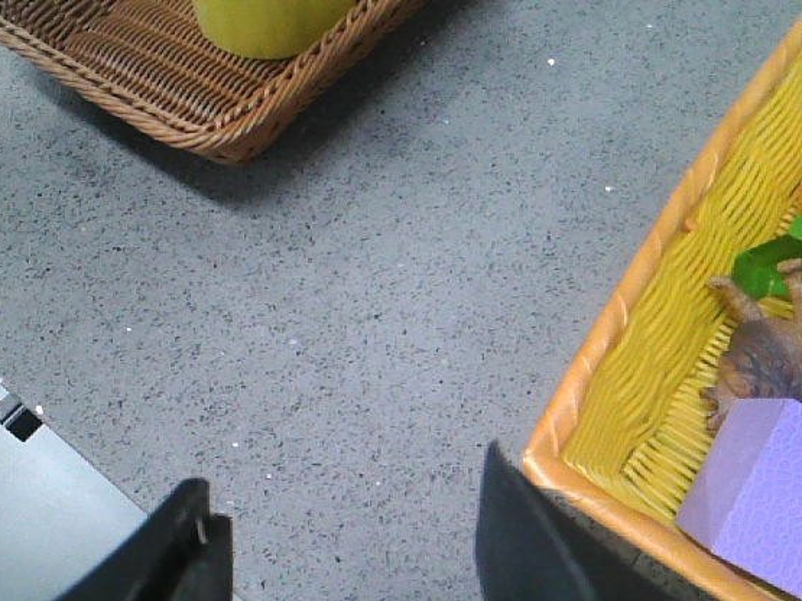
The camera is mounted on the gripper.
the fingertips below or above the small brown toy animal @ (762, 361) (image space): below
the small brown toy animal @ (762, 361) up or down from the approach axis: down
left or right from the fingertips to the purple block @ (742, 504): right
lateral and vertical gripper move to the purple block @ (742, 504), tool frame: right: 13.5 cm, then down: 7.1 cm
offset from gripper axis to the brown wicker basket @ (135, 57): left: 14.2 cm, then up: 7.4 cm
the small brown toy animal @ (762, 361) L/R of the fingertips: right
